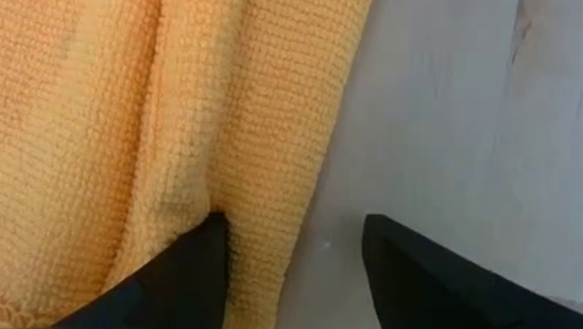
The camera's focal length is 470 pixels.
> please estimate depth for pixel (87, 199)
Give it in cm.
10.1cm.
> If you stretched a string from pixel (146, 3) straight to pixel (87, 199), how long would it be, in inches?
It's about 1.8in.
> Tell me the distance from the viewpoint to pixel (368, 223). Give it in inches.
Roughly 4.0in from the viewpoint.
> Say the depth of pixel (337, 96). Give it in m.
I'd say 0.103m.
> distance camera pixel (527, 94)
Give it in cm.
Estimated at 10.6cm.
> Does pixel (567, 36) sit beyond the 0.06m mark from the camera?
Yes.
